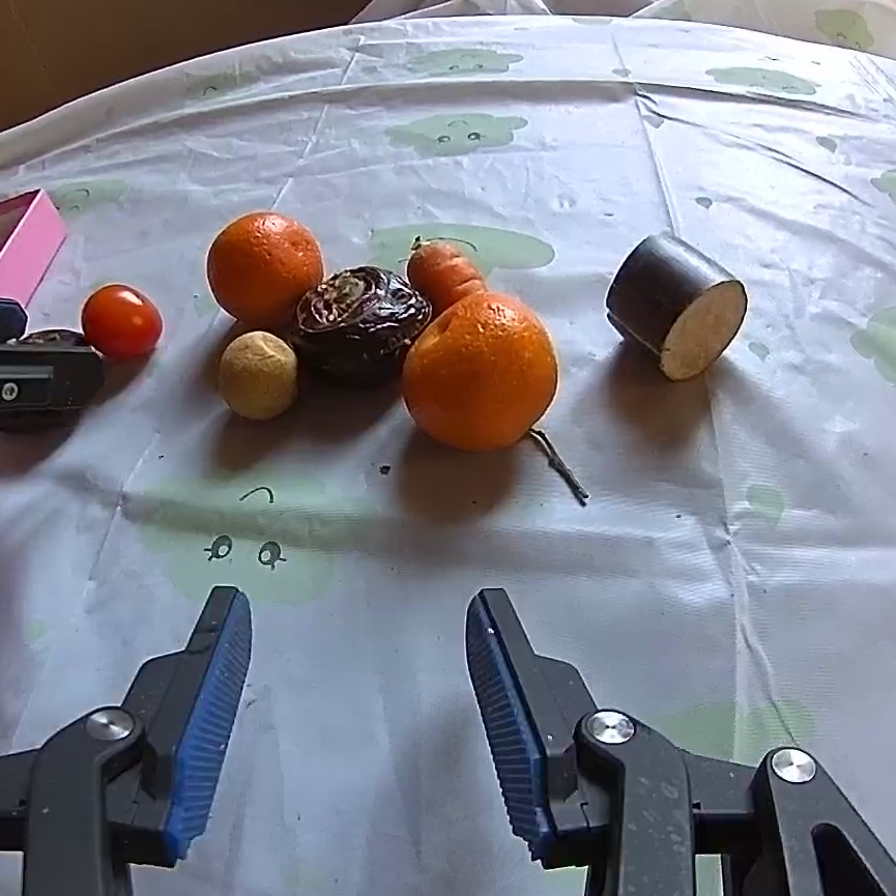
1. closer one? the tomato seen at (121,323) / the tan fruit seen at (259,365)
The tan fruit is nearer.
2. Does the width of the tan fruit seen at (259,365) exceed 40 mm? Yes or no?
no
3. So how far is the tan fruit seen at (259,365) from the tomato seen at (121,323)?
Close to 2.7 in.
